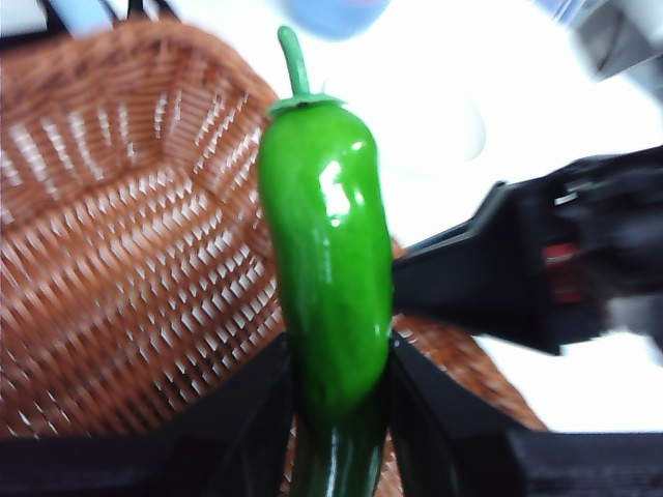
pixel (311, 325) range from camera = 0.104 metres
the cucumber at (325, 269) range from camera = 0.099 metres
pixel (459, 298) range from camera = 0.178 metres
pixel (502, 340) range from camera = 0.174 metres
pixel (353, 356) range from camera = 0.105 metres
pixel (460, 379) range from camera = 0.228 metres
